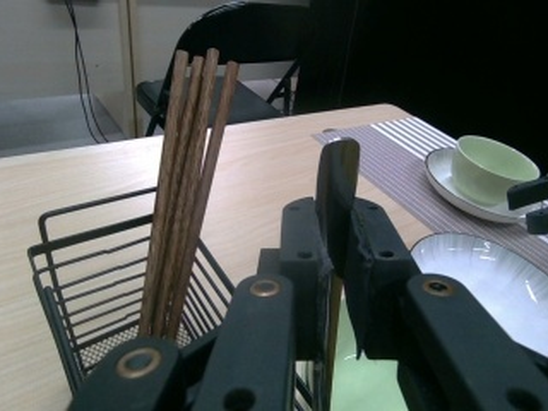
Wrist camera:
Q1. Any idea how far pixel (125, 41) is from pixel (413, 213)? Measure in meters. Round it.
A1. approximately 1.4 m

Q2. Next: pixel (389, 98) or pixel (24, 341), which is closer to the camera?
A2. pixel (24, 341)

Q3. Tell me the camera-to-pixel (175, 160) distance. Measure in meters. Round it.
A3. approximately 0.2 m

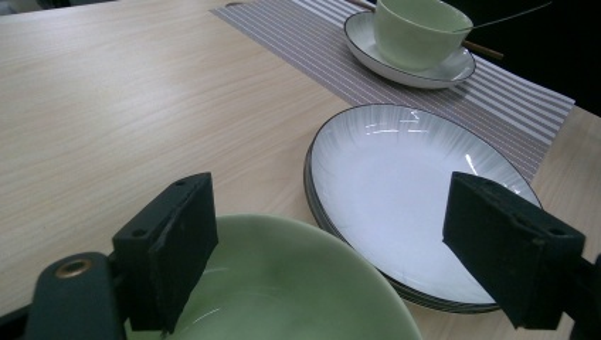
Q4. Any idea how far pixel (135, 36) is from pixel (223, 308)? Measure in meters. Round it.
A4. approximately 0.3 m

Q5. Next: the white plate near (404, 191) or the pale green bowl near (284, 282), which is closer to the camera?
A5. the pale green bowl

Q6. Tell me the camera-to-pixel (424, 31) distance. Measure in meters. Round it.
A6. approximately 0.3 m

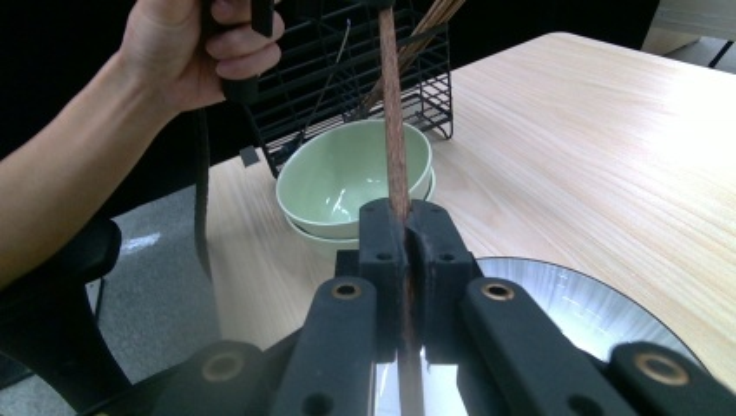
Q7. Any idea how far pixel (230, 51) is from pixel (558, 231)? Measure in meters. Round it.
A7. approximately 0.3 m

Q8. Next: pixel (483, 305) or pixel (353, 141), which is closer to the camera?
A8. pixel (483, 305)

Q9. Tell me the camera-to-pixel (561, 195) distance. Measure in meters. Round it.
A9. approximately 0.3 m

